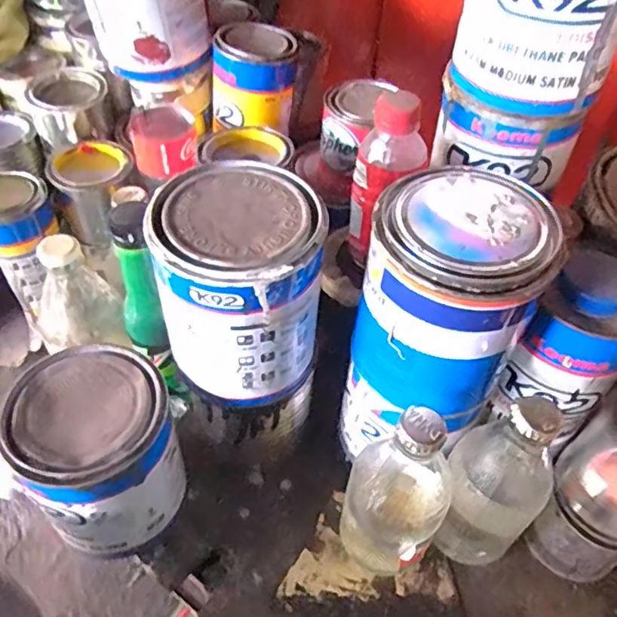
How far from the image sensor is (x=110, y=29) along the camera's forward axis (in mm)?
481

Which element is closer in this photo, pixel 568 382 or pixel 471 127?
pixel 568 382

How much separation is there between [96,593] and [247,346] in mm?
1161

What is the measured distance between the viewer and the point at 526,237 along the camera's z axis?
30.4 centimetres

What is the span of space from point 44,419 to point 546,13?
1.282 feet

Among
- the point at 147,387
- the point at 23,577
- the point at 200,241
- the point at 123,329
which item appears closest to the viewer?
the point at 200,241

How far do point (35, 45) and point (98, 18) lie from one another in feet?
0.53

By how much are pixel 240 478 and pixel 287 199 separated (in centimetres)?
25.7

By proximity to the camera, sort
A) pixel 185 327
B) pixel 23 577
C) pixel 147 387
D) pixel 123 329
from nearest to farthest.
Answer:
pixel 185 327 → pixel 147 387 → pixel 123 329 → pixel 23 577

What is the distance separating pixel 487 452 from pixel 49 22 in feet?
1.95

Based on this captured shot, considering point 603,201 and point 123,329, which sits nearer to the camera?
point 603,201

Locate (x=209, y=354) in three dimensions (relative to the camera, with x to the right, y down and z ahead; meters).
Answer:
(-0.061, 0.028, 0.353)

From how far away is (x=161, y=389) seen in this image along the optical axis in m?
0.38

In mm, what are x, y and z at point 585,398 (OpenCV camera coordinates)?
(187, 61, 387)

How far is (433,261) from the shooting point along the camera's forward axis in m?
0.30

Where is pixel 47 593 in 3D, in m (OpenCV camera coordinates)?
(-0.565, 0.616, 1.240)

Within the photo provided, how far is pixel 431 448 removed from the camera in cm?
31.9

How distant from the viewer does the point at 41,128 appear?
1.808 ft

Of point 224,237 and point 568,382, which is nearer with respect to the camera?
point 224,237

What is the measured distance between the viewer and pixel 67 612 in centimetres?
123.2

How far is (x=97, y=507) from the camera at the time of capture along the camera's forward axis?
365mm

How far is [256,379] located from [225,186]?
123mm

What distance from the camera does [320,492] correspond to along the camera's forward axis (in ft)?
1.54
